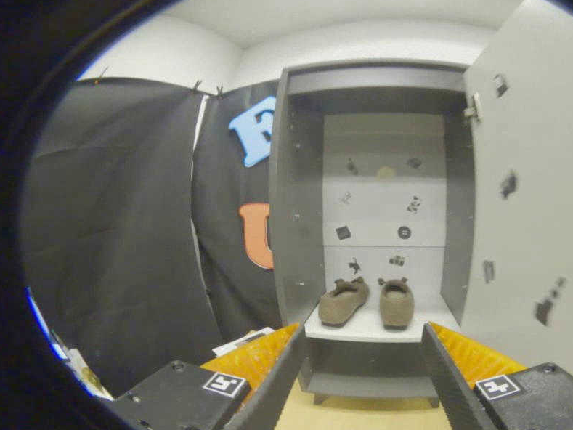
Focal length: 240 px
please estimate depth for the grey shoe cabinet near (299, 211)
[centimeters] Maybe 55.6 centimeters.
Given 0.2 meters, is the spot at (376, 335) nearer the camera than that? no
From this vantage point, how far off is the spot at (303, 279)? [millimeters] It's about 544 millimeters away.
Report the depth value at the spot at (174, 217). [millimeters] It's roughly 1011 millimeters from the lens.
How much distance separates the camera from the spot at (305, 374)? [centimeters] Maybe 47.3 centimeters.
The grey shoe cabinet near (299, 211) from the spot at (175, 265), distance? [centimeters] Around 74.2 centimeters, point to point.
